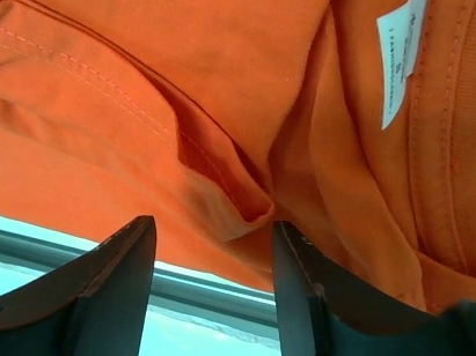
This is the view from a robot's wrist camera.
Operator: Which horizontal direction in the frame leads the white label near [400, 28] to the cloth near [86, 64]?
A. right B. left
Robot: B
Operator: Depth relative to the camera, the cloth near [86, 64] vs the white label near [400, 28]: closer or farther?
A. closer B. farther
Robot: B
